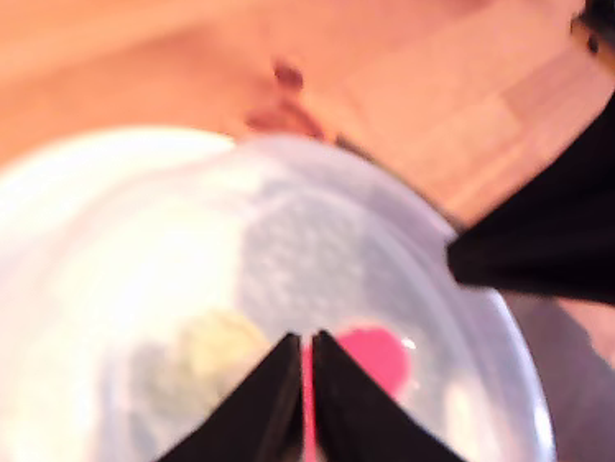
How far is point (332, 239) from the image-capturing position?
28.7 cm

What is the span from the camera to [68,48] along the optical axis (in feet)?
0.883

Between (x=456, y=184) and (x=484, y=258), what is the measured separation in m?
0.173

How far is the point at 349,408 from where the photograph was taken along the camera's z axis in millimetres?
102

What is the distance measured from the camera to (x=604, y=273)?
0.668 feet

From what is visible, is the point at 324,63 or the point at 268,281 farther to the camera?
the point at 324,63

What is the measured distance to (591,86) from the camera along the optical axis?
0.482m

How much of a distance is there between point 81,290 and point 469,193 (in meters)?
0.208

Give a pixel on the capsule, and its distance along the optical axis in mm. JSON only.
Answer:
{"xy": [203, 357], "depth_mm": 242}

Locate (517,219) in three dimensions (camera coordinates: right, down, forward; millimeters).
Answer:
(55, -3, 198)

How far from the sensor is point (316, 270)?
27.8cm

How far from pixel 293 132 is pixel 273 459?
9.13 inches

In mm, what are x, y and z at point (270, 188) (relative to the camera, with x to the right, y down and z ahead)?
(-14, -16, 279)

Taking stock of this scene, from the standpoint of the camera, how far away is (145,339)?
9.19 inches

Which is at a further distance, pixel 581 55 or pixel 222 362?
pixel 581 55

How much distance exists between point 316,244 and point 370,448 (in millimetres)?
192

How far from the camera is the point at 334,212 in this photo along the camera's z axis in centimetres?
29.2

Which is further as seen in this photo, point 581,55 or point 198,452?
point 581,55
